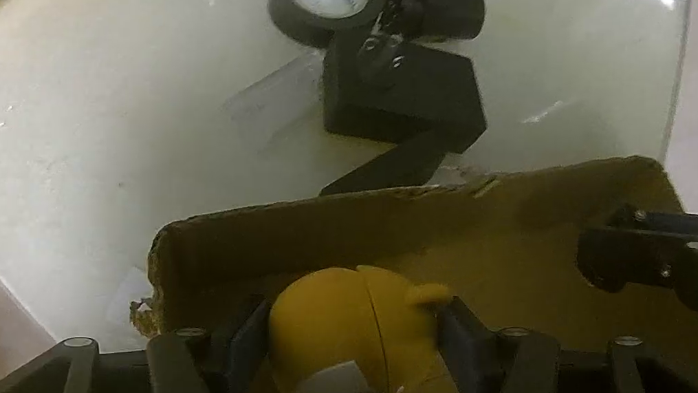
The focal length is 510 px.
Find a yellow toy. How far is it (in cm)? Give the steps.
Position in the image: (353, 335)
Edges: (269, 324), (430, 367)
Apparent size = √((430 − 269)² + (367 − 324)²) = 167 px
Real size ≈ 4.5 cm
Distance from the camera = focal length × real size / apparent size = 510 × 4.5 / 167 = 13.7 cm
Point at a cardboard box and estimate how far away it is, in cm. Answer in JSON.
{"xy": [498, 239], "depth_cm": 26.1}
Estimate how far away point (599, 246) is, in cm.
17.6
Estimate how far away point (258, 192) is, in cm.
25.7
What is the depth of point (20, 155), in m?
0.23
